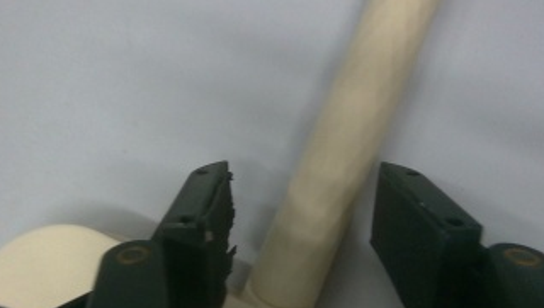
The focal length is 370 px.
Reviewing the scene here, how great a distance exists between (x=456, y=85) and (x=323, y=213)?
0.076 m

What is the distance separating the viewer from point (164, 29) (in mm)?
148

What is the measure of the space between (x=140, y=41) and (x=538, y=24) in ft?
0.488

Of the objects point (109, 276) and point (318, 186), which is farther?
point (318, 186)

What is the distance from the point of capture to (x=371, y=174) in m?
0.121

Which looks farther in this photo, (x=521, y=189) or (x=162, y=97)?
(x=162, y=97)

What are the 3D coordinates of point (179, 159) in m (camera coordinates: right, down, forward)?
(-0.033, 0.002, 0.130)

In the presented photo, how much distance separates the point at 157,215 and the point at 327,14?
9.8cm

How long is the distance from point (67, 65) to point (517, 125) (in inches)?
6.57

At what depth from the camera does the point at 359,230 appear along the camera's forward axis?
0.392 feet

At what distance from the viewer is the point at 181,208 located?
3.01 inches

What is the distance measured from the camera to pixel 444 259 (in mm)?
68

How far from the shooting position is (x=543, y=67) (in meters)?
0.131

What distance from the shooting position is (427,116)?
5.06 inches

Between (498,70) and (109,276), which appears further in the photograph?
(498,70)

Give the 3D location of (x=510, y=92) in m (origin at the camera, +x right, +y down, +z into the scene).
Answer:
(0.082, -0.021, 0.129)

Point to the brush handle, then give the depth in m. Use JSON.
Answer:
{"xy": [349, 159], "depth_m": 0.094}

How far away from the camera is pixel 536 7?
0.139 m
